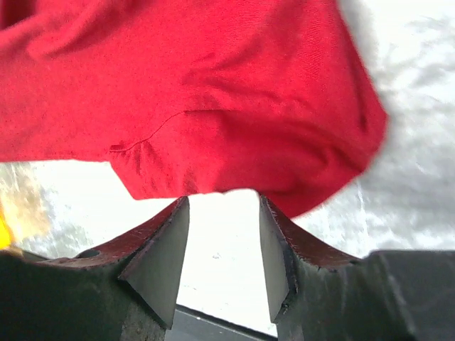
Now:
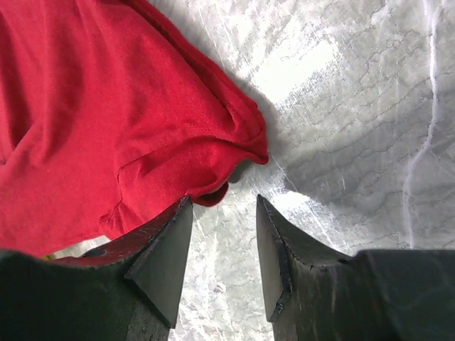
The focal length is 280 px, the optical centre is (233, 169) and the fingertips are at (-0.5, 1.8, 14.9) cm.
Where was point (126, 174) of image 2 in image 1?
[191, 120]
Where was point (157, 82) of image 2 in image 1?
[288, 44]
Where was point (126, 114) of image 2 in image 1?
[217, 54]
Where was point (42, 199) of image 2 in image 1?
[28, 97]
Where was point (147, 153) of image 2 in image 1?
[227, 109]
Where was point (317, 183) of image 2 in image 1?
[387, 210]
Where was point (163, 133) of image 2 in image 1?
[260, 99]
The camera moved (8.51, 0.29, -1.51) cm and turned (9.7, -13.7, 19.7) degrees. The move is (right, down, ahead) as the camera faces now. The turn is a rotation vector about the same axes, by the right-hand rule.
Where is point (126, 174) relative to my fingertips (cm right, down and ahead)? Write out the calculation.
Match in image 1: (191, 120)
Lens distortion: small
Without the rotation = (191, 120) rotated by (-9.7, 13.7, -19.7) degrees = (252, 173)
Shift in x = 252 − 126 = 126 px
Pixels from centre = 252 − 233 = 19 px
Depth = (focal length × move right − pixels from centre × move ahead) ÷ shift = (280 × 8.51 − 19 × (-1.51)) ÷ 126 = (2382.8 − (-28.69)) ÷ 126 = 2411.49 ÷ 126 = 19.1 cm
Right of the camera = (x − centre x) × depth ÷ focal length = (126 − 233) × 19.1 ÷ 280 = -7.3 cm
Down from the camera = (y − centre y) × depth ÷ focal length = (174 − 169) × 19.1 ÷ 280 = 0.3 cm
Offset = (right, down, depth) − fingertips = (-7.3, 0.3, 19.1) − (-0.5, 1.8, 14.9) = (-6.8, -1.5, 4.2) cm
Between the fingers? no
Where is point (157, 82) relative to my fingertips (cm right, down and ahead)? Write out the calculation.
Match in image 1: (288, 44)
Lens distortion: small
Without the rotation = (288, 44) rotated by (-9.7, 13.7, -19.7) degrees = (316, 69)
Shift in x = 316 − 157 = 159 px
Pixels from centre = 316 − 233 = 83 px
Depth = (focal length × move right − pixels from centre × move ahead) ÷ shift = (280 × 8.51 − 83 × (-1.51)) ÷ 159 = (2382.8 − (-125.33)) ÷ 159 = 2508.13 ÷ 159 = 15.8 cm
Right of the camera = (x − centre x) × depth ÷ focal length = (157 − 233) × 15.8 ÷ 280 = -4.3 cm
Down from the camera = (y − centre y) × depth ÷ focal length = (82 − 169) × 15.8 ÷ 280 = -4.9 cm
Offset = (right, down, depth) − fingertips = (-4.3, -4.9, 15.8) − (-0.5, 1.8, 14.9) = (-3.8, -6.7, 0.9) cm
Between the fingers? no
